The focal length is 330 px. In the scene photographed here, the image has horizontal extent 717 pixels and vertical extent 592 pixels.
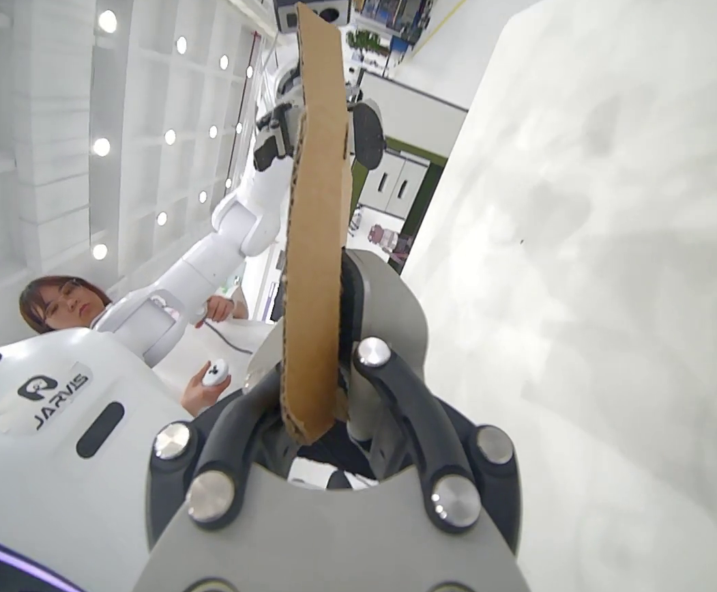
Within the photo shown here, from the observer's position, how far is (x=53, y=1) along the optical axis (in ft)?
8.436

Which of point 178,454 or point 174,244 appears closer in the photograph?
point 178,454

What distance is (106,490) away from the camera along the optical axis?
327 mm

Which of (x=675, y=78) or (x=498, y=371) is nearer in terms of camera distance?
(x=675, y=78)

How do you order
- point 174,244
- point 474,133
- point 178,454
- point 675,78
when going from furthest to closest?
point 174,244 → point 474,133 → point 675,78 → point 178,454

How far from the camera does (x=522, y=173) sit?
0.391 meters

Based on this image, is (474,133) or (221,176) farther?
(221,176)

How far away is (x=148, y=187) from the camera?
4898mm

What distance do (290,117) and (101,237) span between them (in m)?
5.713

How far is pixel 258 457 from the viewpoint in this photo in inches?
2.81

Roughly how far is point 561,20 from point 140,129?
5.605 m

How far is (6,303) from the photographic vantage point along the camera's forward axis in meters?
3.552

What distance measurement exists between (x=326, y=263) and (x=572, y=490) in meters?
0.268

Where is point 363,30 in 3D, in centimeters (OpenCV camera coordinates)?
(8.2, -377.2, 418.4)

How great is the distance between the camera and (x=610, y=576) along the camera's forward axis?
0.192 m

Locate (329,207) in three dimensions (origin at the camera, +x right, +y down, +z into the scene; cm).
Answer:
(-0.8, -2.5, 8.8)

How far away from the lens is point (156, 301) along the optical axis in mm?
558

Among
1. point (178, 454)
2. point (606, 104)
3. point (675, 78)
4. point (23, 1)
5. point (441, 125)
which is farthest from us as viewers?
point (23, 1)

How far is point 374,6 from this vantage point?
3.861m

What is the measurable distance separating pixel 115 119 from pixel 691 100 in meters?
5.539

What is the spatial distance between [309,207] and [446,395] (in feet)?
1.385

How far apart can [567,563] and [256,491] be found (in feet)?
0.905

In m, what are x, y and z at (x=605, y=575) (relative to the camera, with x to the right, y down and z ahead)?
(0.154, 0.175, 0.195)
